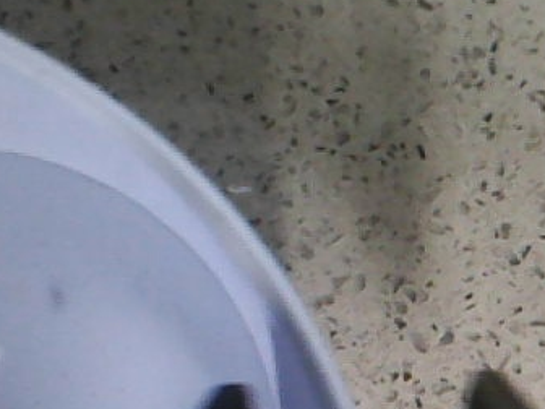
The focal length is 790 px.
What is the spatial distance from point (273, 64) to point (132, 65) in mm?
28

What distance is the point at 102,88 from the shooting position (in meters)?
0.163

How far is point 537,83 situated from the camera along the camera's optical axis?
153 mm

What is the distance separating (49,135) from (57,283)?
2.7 cm

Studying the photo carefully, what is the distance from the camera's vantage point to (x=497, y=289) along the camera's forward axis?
0.155 metres

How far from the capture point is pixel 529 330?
155 mm

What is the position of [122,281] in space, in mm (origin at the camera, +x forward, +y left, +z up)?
(149, 27, -14)

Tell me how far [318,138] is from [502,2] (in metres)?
0.045

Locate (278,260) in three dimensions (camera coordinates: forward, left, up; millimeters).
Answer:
(160, -1, -11)

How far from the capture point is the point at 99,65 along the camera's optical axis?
0.534 ft

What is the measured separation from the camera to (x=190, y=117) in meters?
0.161

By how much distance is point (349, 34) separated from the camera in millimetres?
157

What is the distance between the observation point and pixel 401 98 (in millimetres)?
156

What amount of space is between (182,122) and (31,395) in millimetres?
59

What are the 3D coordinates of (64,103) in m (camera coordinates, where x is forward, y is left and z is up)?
(0.147, 0.036, 0.018)

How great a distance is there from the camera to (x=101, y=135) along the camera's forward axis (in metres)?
0.149

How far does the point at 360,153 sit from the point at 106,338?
2.36 inches

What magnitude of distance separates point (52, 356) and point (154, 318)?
21 millimetres
